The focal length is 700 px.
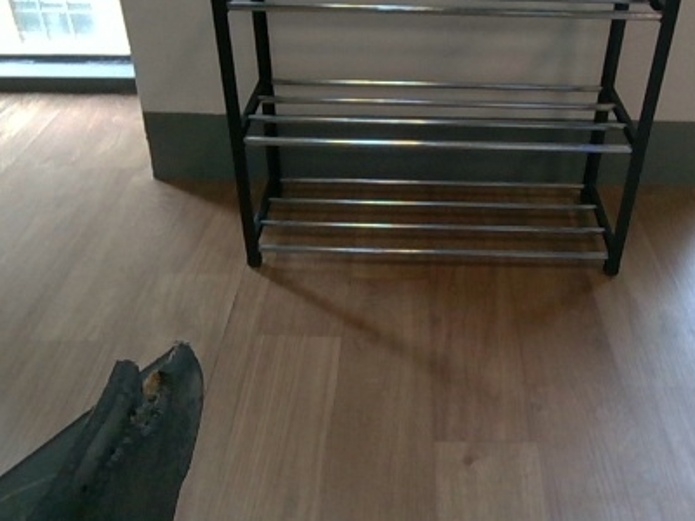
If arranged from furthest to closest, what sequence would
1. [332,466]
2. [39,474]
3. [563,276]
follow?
[563,276], [332,466], [39,474]

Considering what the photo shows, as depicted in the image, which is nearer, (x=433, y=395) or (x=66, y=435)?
(x=66, y=435)

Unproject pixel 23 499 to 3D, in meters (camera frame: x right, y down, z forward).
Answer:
(-0.031, 0.023, 0.072)

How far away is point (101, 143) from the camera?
133.5 cm

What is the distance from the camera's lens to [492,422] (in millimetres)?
735

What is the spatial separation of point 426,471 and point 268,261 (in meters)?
0.403

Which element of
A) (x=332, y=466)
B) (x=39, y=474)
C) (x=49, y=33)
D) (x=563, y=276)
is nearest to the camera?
(x=39, y=474)

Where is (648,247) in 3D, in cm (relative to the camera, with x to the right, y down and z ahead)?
(43.5, -1.8, 96.4)

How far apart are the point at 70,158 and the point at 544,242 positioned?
0.853 metres

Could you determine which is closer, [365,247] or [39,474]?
[39,474]

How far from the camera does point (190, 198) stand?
1.146 m

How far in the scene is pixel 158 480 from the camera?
89 millimetres

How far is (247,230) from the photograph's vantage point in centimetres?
96.9

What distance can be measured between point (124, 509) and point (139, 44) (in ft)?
3.526

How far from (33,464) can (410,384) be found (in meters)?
0.724

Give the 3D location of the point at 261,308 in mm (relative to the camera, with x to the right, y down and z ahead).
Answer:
(-107, 60, 902)

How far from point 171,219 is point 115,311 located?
22.4 cm

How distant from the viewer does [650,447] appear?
0.694m

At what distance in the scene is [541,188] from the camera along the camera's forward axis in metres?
1.100

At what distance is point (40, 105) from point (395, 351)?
41.77 inches

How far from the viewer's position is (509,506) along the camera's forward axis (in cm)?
65.8

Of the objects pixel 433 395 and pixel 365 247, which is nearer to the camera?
pixel 433 395

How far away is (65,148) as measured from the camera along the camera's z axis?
132.2 cm
